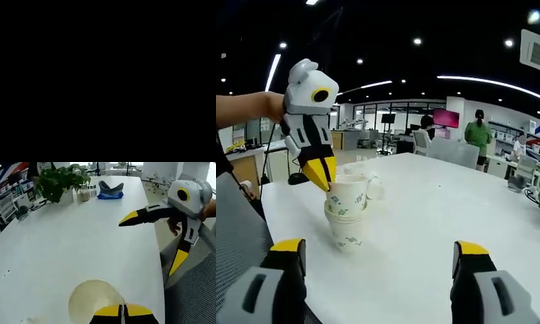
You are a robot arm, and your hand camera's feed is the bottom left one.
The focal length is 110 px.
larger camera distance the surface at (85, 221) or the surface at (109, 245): surface at (85, 221)
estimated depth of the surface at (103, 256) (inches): 13.3
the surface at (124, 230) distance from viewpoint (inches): 16.8
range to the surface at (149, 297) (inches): 9.0
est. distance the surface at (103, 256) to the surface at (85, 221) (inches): 9.3
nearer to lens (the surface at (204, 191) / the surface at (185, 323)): surface at (204, 191)
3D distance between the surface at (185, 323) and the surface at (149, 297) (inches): 5.0
